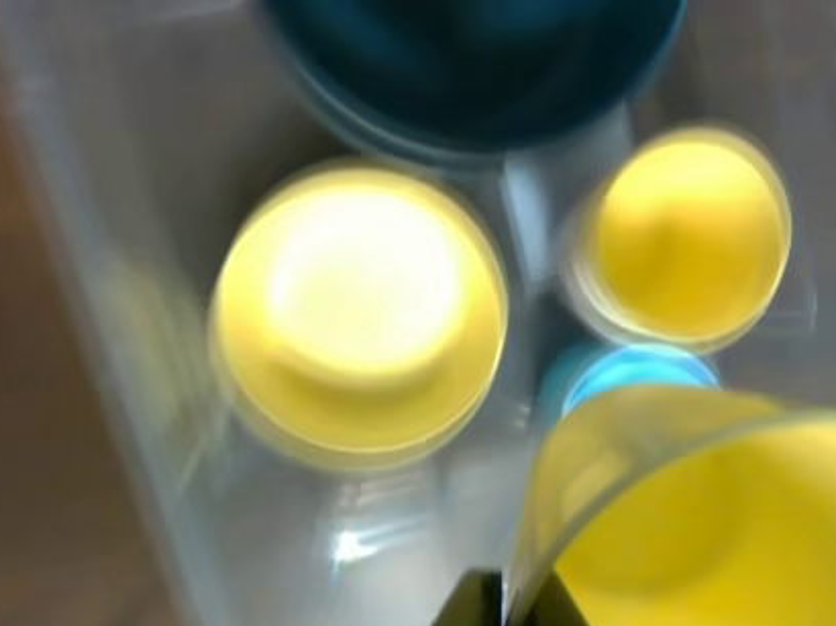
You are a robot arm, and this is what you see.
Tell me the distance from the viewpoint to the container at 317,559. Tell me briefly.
Looks like 36.7 centimeters.
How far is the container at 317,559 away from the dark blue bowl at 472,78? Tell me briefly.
approx 26.5 centimeters
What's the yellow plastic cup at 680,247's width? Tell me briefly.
8.8 centimeters wide.
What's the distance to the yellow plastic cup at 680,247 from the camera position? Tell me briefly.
Roughly 27.1 centimeters.
